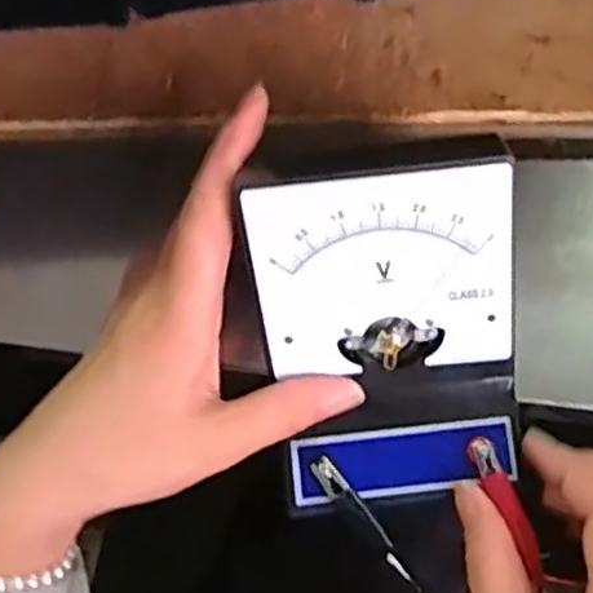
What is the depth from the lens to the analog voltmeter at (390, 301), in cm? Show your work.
Edges: (377, 172), (377, 501)
Real size parallel to the image plane ≈ 12.0 cm
Size in the image = 501 − 172 = 329 px
Focal length ≈ 790 px
Depth = focal length × real size ÷ size in the image = 790 × 12.0 ÷ 329 = 28.8 cm
